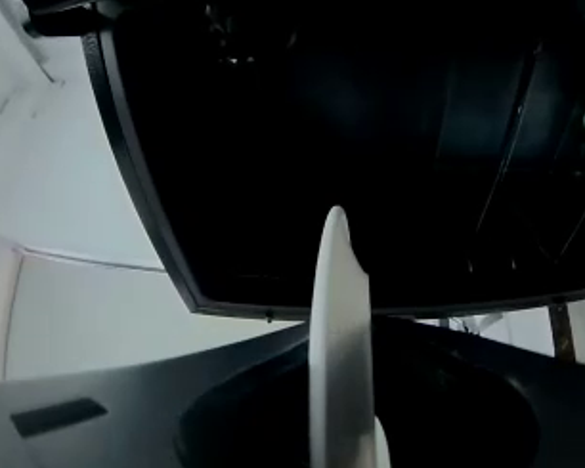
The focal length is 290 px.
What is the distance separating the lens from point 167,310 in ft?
3.995

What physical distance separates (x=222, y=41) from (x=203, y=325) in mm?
1140

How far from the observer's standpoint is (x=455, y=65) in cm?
37.1

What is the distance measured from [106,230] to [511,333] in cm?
152.2

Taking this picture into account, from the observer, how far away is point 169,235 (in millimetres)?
293

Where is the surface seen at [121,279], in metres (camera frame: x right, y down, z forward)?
(-0.766, 0.220, 1.289)

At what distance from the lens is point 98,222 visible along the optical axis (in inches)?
42.52

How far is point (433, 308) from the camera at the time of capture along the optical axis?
328 mm

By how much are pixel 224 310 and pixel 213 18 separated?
316 millimetres

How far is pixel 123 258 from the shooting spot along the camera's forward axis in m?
1.149

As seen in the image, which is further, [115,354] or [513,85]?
[115,354]

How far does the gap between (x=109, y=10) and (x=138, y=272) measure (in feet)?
4.256

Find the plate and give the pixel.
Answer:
[337,342]

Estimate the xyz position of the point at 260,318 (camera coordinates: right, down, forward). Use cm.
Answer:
(-4.1, 10.5, 37.3)

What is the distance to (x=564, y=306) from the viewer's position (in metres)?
0.797

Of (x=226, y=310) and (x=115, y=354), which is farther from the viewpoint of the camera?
(x=115, y=354)

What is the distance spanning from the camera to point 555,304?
0.313 metres
